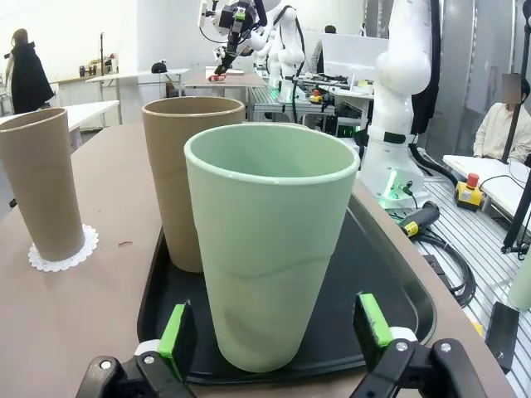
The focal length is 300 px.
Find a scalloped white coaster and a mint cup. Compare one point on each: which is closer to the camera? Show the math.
Scalloped white coaster: pixel (65, 265), depth ~ 27.4 cm
Mint cup: pixel (270, 249), depth ~ 12.9 cm
Comparison: 12.9 < 27.4
Closer to the camera: mint cup
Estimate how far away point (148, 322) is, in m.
0.218
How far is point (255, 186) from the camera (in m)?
0.112
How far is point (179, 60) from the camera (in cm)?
442.9
